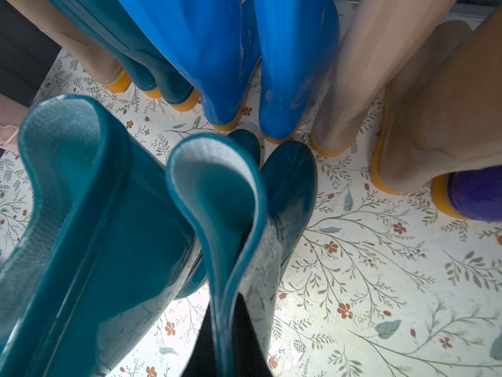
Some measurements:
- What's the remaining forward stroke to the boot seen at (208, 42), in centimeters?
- 16.2 centimeters ahead.
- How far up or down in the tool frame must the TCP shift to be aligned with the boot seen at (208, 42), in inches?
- It's 4.3 inches up in the gripper's frame.
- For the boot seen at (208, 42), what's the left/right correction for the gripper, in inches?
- 0.8 inches to the left, more or less.
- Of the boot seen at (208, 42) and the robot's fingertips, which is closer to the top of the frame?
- The boot seen at (208, 42) is nearer the top of the frame than the robot's fingertips.
